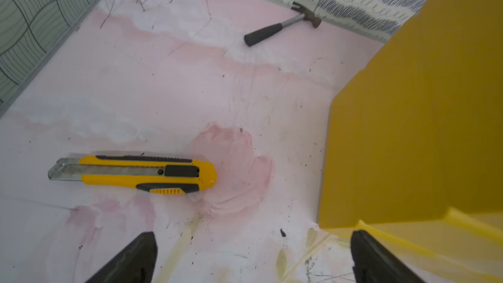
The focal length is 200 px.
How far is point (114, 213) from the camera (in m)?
0.211
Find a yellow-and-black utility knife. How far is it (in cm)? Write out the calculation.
Location: (136, 173)
Edges: (56, 163), (216, 180)
Size in pixels = √((216 - 56)² + (180 - 163)²) = 161 px
Actual size ≈ 16.3 cm
Distance = focal length · actual size / size in pixels = 200 · 16.3 / 161 = 20.2 cm
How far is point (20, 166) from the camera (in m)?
0.211
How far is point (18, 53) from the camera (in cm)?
25.7
